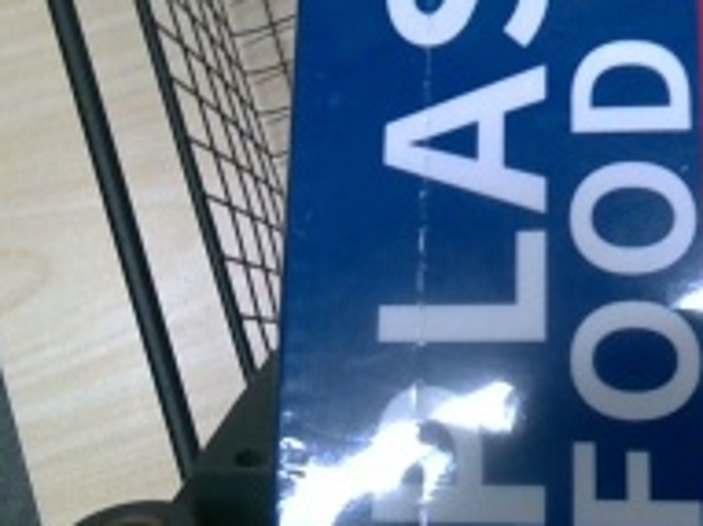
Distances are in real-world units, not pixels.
Measured point to point, the spot at (x=149, y=402) and the spot at (x=329, y=145) are 18.7 cm apart.
Looking through the camera, the spot at (x=638, y=513) is about 6.2 cm away.
The spot at (x=16, y=332) has a depth from the camera of 25.6 cm.
